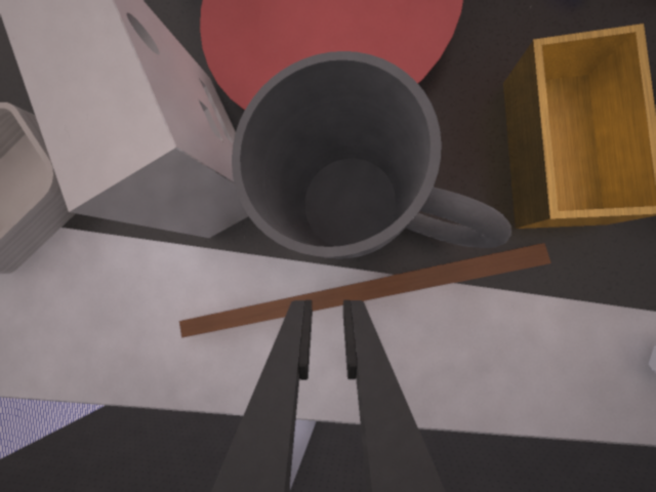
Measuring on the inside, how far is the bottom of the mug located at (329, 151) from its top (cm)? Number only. 7.7
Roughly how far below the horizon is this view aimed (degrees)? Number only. 79
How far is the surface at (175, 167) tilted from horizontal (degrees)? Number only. 90
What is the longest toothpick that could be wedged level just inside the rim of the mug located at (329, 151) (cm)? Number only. 6.8
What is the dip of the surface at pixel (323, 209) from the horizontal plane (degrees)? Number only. 0
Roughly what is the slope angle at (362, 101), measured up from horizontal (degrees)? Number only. 88
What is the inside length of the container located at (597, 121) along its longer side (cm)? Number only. 8.3
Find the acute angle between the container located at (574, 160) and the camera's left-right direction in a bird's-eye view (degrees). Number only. 89
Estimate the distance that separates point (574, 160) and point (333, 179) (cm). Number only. 13.8
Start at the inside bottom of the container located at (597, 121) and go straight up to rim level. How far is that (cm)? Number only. 2.9
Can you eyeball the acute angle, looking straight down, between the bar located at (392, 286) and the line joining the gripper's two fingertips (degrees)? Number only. 12
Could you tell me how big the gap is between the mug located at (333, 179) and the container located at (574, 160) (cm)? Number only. 2.9
